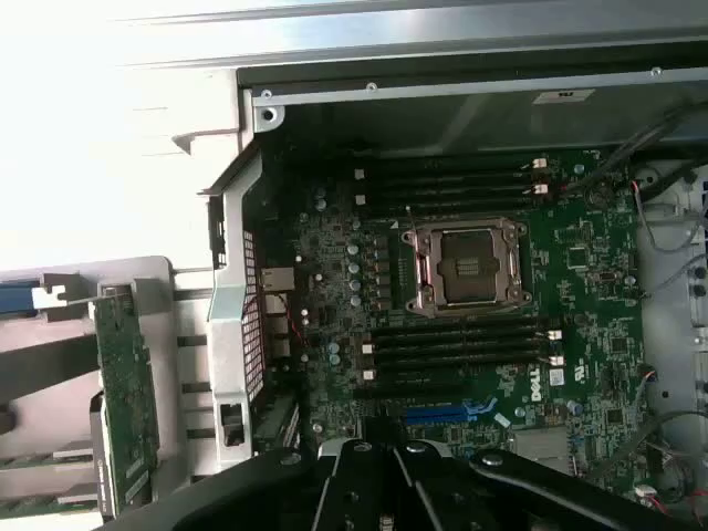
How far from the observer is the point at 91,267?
0.368 m

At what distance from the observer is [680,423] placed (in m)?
0.358

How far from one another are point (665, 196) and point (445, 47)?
0.288 metres

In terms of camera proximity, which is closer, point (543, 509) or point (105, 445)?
point (543, 509)

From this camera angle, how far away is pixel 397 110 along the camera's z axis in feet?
0.865

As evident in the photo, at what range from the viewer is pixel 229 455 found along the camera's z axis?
0.666ft

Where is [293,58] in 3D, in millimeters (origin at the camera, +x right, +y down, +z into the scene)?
(-28, -100, 204)

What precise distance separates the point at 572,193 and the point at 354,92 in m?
0.234

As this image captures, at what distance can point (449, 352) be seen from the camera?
0.353m

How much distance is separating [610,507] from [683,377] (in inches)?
14.30

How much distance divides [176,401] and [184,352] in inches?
1.61

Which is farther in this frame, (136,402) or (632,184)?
(632,184)

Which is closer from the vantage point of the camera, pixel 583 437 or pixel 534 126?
pixel 534 126

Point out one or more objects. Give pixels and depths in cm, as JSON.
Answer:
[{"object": "motherboard", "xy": [576, 254], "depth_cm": 35.7}, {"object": "bare processor socket", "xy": [465, 267], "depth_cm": 35.3}]

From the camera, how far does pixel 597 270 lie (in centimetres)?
35.7

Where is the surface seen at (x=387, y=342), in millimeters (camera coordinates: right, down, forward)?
(28, 57, 351)

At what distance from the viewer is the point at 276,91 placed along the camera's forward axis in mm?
207

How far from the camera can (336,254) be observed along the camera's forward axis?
13.98 inches
